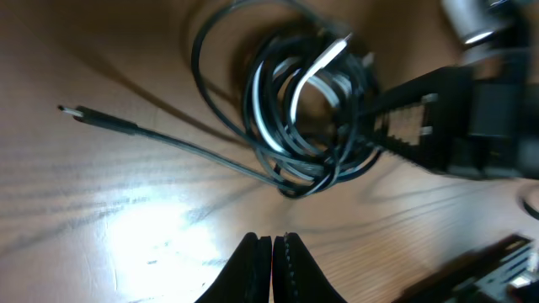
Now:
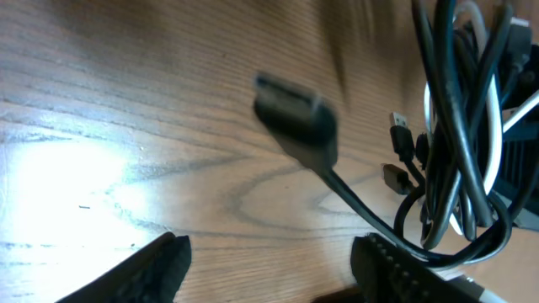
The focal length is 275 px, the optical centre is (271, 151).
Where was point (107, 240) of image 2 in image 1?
[180, 285]
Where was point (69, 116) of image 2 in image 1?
[115, 190]
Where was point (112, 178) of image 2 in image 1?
[166, 230]
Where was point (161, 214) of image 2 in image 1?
[218, 249]
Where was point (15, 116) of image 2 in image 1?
[75, 205]
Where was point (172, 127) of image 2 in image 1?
[201, 170]
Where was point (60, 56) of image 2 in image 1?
[92, 145]
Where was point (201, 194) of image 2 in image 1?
[248, 220]
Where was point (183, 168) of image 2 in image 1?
[223, 203]
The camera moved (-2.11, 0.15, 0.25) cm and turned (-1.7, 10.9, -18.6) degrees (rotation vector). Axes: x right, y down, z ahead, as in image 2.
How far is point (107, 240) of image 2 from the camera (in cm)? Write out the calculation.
Same point in image 1: (180, 285)
Lens distortion: small
With the camera's turn undone = (180, 285) rotated by (1.7, -10.9, 18.6) degrees = (78, 240)
Parallax in x = 78 - 107 = -29 px
Pixels from centre = 78 - 271 = -193 px
Depth = (focal length * move right - pixels from centre * move ahead) / parallax = (275 * (-2.11) - (-193) * 0.25) / (-29) = (-580.25 - (-48.25)) / (-29) = -532 / (-29) = 18.3 cm
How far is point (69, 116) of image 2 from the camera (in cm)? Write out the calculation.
Same point in image 1: (115, 190)
Lens distortion: small
With the camera's turn undone = (115, 190) rotated by (1.7, -10.9, 18.6) degrees = (34, 118)
Parallax in x = 34 - 69 = -35 px
Pixels from centre = 34 - 271 = -237 px
Depth = (focal length * move right - pixels from centre * move ahead) / parallax = (275 * (-2.11) - (-237) * 0.25) / (-35) = (-580.25 - (-59.25)) / (-35) = -521 / (-35) = 14.9 cm
